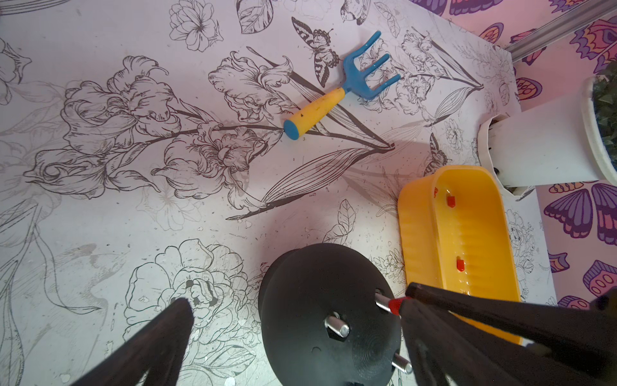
depth of the yellow tray at column 417, row 234
(in inches) Tell me briefly. 11.4 inches from the camera.
Which ways, and how much each, should the gripper shift so its fingertips land on the yellow handle at column 320, row 106 in inches? Tell me briefly. 1.1 inches right, 2.1 inches up and 8.7 inches forward in the hand's frame.
Measure the sideways offset of the yellow tray at column 417, row 234 from the jaws. (in inches) Tell me briefly. 6.3 inches right to line up with the yellow tray at column 417, row 234.
